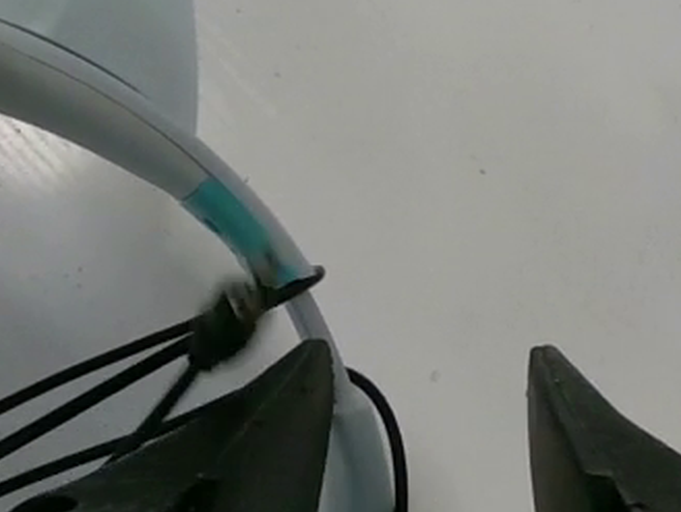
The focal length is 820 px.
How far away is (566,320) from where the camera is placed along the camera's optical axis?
0.323m

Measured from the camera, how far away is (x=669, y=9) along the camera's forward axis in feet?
1.118

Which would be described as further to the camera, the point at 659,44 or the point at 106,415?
the point at 659,44

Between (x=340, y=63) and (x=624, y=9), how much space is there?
0.129 metres

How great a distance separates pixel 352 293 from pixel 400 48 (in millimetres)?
95

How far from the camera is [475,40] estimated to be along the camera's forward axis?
1.044ft

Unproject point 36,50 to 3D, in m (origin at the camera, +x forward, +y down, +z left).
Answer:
(0.130, -0.031, 0.045)

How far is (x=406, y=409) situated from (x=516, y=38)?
0.504ft

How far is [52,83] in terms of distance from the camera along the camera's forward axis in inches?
5.03

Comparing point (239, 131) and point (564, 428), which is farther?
point (239, 131)

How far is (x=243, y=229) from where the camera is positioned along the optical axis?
0.133 m

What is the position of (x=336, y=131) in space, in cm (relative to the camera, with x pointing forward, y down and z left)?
(30.4, -4.6, 0.1)

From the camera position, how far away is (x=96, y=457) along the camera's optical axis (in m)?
0.280

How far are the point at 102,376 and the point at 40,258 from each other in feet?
0.142

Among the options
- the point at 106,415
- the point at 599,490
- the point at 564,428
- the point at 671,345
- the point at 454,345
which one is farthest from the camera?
the point at 671,345

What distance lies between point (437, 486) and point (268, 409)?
0.700 feet

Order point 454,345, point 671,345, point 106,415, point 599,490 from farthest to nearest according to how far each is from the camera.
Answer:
point 671,345
point 454,345
point 106,415
point 599,490

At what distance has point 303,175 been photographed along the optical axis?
30.0cm

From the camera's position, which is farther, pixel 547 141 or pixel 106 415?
pixel 547 141

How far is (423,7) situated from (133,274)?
14.6cm

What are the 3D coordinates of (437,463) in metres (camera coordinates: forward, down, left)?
(0.307, 0.079, -0.037)

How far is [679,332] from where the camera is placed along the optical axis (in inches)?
13.21

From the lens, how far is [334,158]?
0.303 m
